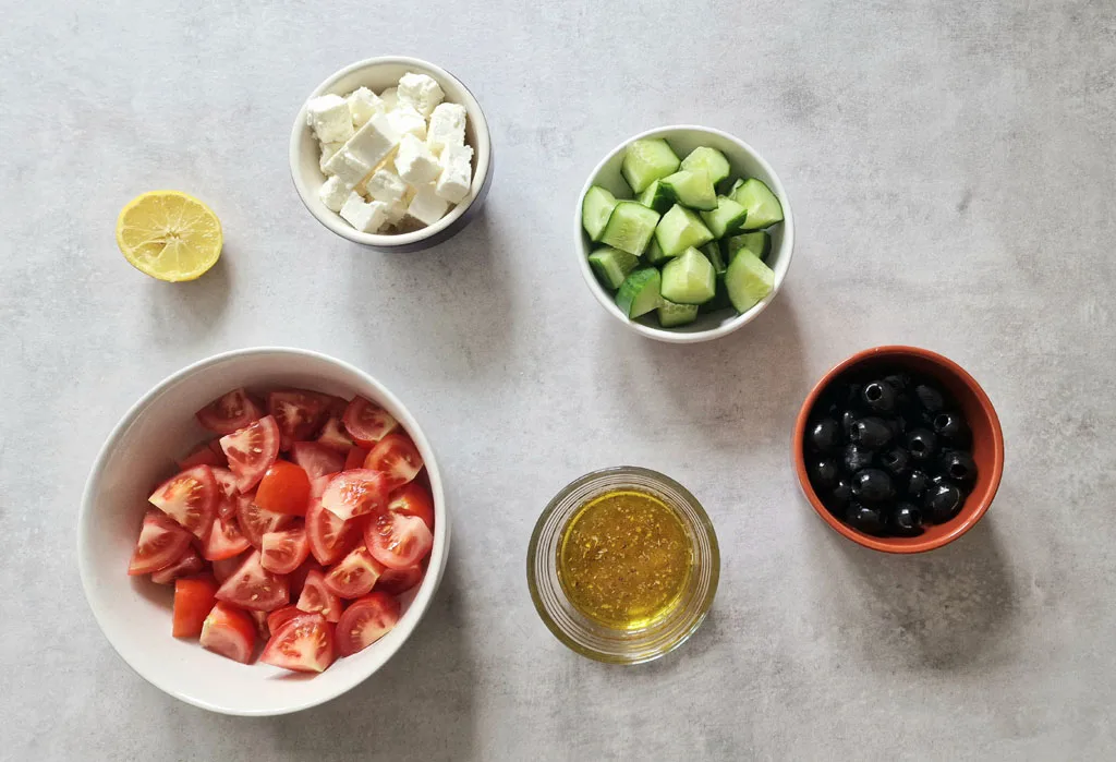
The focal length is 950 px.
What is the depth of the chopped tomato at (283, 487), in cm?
49.5
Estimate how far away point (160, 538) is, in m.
0.50
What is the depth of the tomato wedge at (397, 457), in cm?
50.3
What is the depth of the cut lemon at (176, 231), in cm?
54.7
